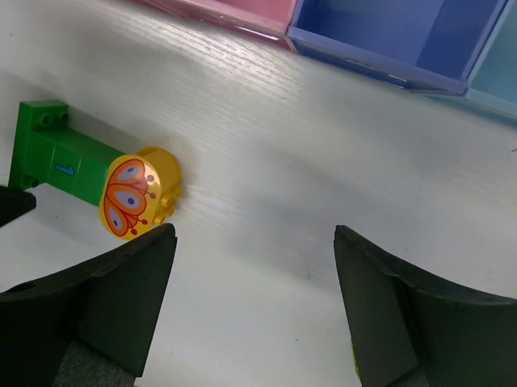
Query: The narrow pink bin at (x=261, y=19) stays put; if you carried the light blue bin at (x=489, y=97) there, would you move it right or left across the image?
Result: left
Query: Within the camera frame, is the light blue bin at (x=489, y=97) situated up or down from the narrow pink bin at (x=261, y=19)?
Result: down
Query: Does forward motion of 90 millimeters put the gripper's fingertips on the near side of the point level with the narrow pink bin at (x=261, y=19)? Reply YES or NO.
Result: NO
